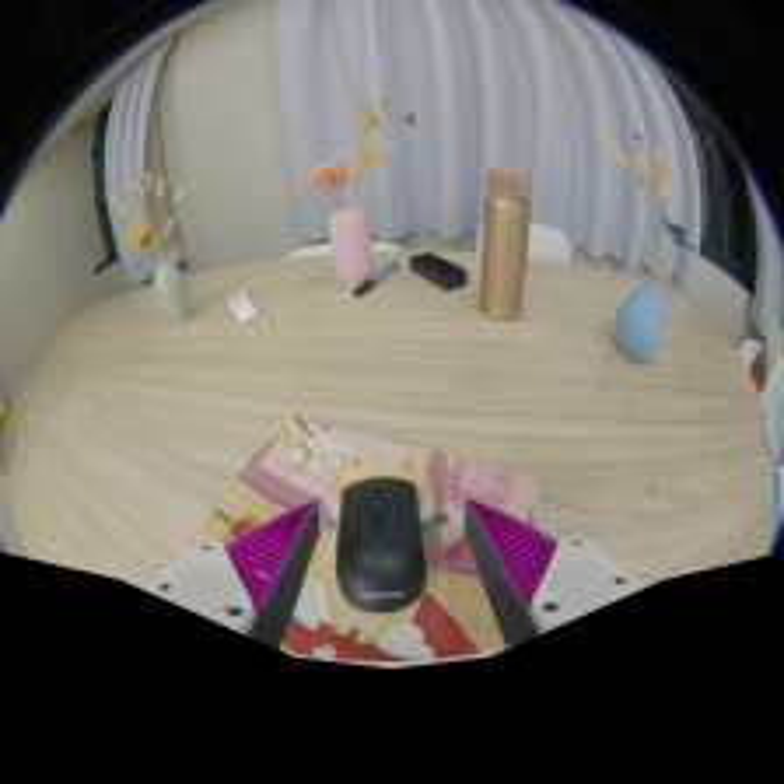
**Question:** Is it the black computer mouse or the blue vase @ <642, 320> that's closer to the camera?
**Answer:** the black computer mouse

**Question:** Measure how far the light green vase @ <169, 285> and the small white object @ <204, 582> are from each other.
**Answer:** 23.2in

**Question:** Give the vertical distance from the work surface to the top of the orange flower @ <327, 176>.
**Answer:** 8.9in

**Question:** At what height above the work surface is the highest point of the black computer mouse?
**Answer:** 1.5in

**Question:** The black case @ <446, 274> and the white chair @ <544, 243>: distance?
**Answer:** 26.1in

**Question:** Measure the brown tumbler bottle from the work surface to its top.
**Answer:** 8.3in

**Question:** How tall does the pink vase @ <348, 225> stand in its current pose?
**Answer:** 5.5in

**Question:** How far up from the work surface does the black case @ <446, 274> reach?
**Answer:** 1.2in

